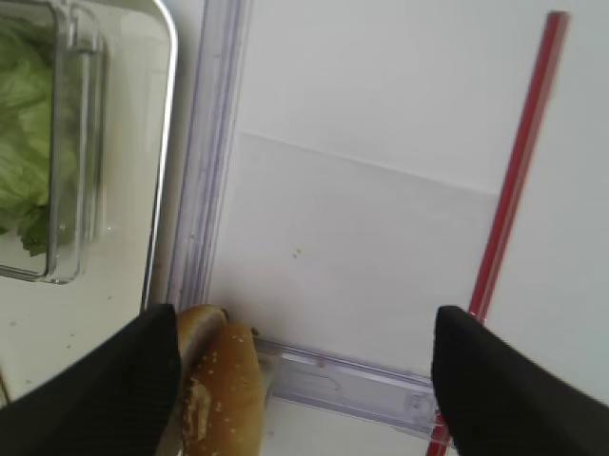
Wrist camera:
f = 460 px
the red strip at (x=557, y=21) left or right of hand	Right
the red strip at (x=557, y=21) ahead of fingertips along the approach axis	16 centimeters
